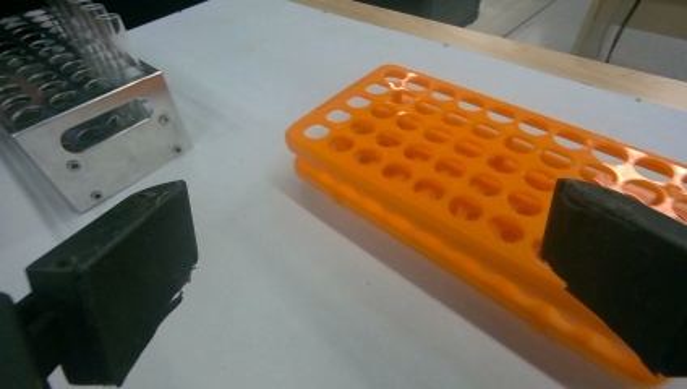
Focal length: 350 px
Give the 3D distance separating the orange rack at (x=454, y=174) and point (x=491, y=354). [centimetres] 9.9 centimetres
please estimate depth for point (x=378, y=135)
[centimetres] 23.5 centimetres
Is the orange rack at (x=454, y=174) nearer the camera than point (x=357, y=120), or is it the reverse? the orange rack at (x=454, y=174)
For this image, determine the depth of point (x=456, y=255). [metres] 0.191 metres
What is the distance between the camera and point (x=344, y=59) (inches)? 16.2 inches
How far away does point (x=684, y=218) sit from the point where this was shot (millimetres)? 176 millimetres
